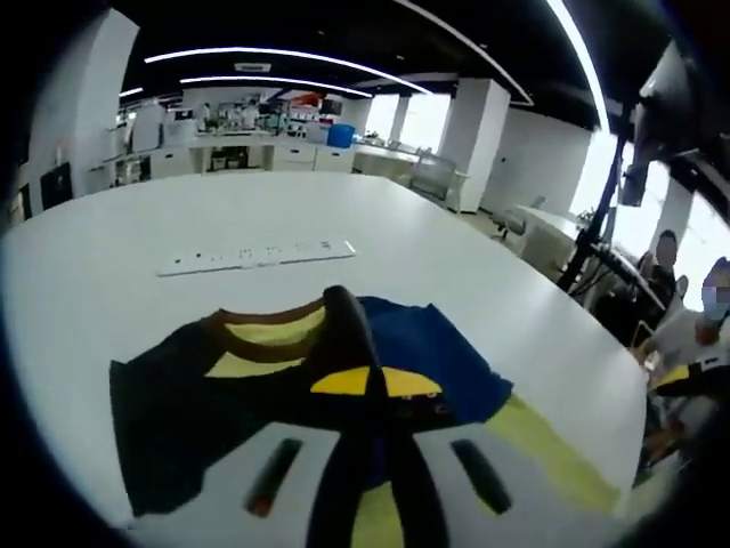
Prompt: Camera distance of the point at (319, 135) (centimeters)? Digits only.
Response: 227.1

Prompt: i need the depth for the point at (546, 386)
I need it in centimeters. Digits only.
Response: 20.8

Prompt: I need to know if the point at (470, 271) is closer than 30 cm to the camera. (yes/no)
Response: No

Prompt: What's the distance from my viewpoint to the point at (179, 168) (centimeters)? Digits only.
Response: 139.7

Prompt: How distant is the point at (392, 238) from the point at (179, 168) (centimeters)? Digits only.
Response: 208.0

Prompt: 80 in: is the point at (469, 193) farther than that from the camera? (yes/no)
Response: Yes

